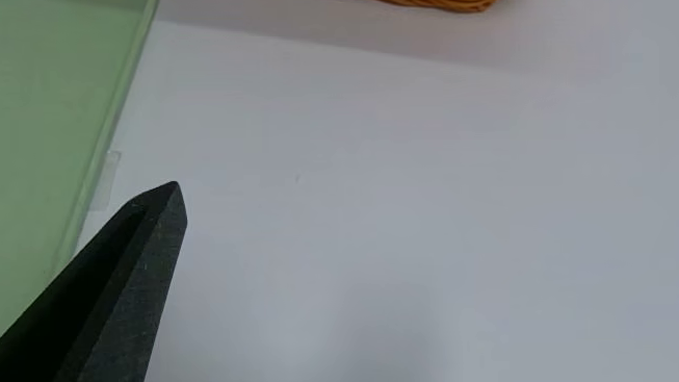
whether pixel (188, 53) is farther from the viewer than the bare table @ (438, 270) Yes
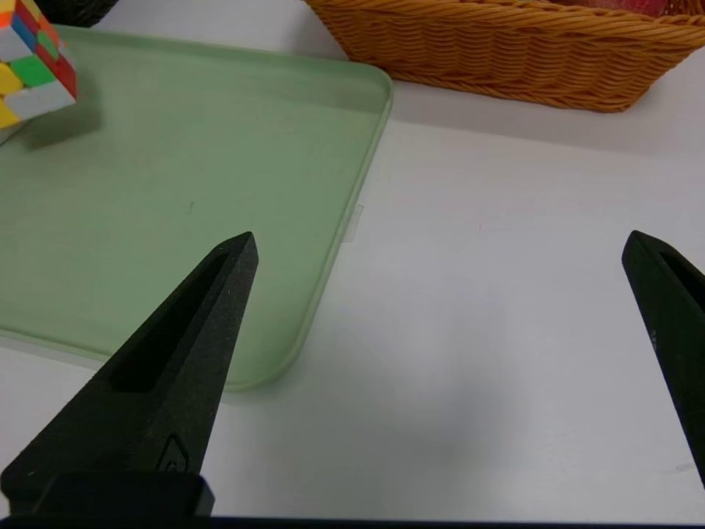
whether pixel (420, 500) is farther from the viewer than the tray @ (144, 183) No
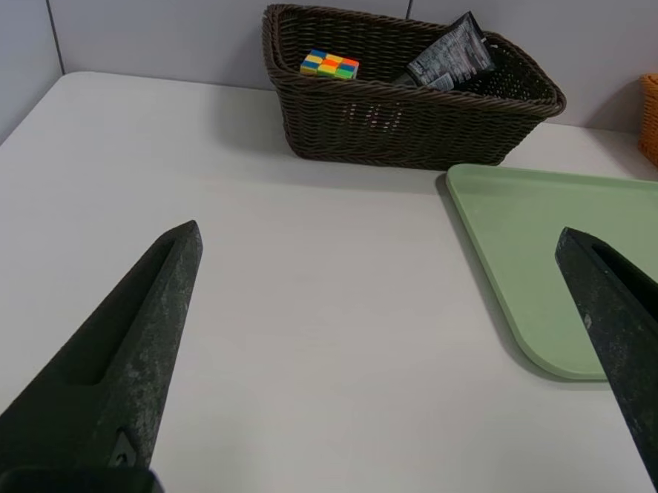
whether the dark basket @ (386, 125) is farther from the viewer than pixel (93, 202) Yes
